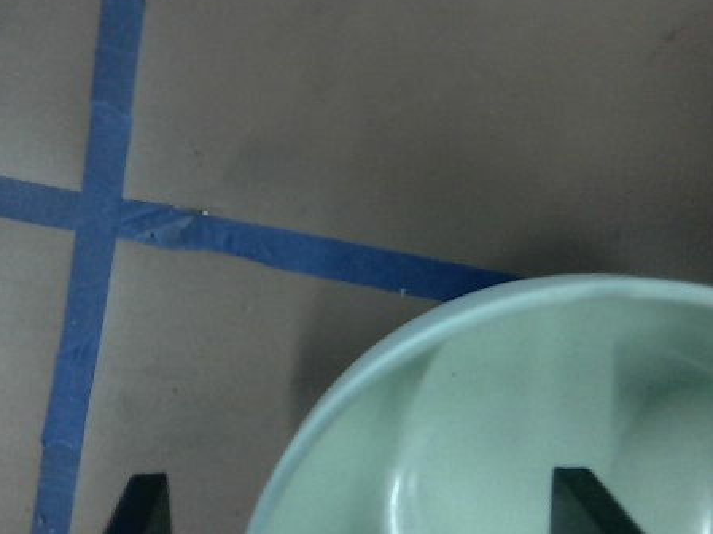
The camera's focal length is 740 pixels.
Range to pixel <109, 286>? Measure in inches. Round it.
That's 7 inches.
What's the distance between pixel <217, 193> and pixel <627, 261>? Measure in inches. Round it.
That's roughly 4 inches.
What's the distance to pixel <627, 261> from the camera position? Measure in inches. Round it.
7 inches or so.
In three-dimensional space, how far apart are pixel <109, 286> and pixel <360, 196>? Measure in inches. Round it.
Straight line: 3 inches.
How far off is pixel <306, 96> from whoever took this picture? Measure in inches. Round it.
Depth: 7 inches.
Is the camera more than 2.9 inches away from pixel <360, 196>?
Yes
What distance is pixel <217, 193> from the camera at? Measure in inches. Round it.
7 inches.
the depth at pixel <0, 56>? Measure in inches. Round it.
7 inches.
